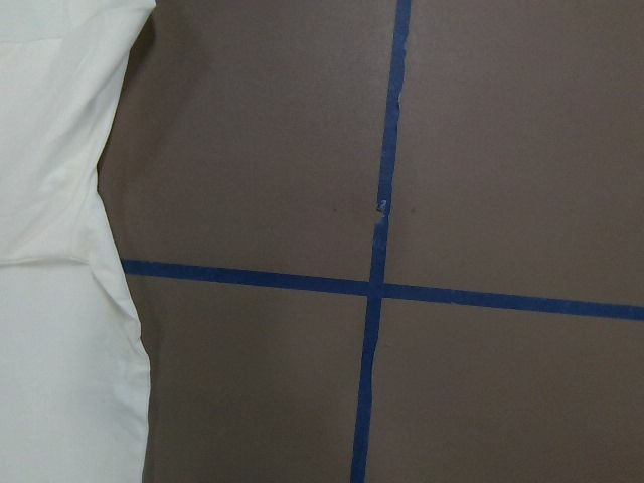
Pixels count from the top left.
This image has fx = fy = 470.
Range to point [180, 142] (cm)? approximately 32.2 cm
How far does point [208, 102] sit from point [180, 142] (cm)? approximately 3.4 cm
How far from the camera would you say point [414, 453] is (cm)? approximately 31.6 cm
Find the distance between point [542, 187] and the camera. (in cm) approximately 32.8 cm
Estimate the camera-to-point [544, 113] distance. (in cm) approximately 33.1 cm
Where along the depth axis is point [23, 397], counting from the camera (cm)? approximately 30.5 cm
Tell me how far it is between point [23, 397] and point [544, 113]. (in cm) approximately 40.6 cm
